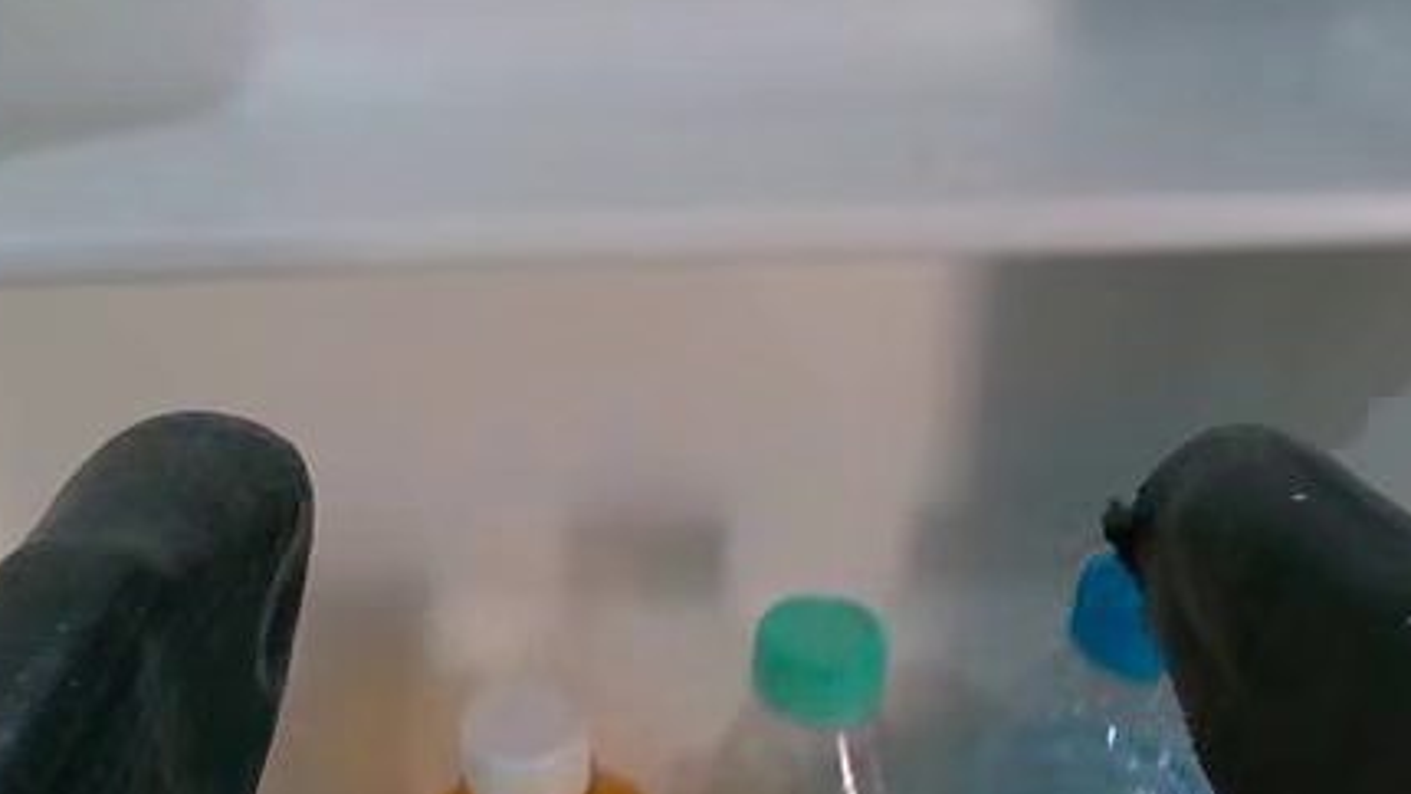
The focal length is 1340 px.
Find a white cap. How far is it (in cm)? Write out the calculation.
Pixel: (520, 743)
Opposite edges: (461, 752), (589, 752)
Span in pixels = 589 - 461 = 128 px
Physical span ≈ 3.1 cm
Depth = focal length · physical span / span in pixels = 1340 · 3.1 / 128 = 32.5 cm
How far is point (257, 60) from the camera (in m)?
0.251
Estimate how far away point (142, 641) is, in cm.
6.8
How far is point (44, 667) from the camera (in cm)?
6.4
